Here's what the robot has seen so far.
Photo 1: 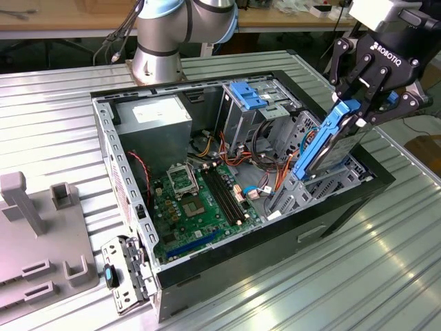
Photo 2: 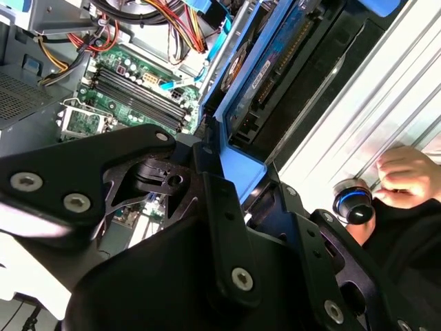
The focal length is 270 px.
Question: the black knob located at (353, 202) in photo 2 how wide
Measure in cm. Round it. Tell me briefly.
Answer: The black knob located at (353, 202) in photo 2 has a width of 6 cm.

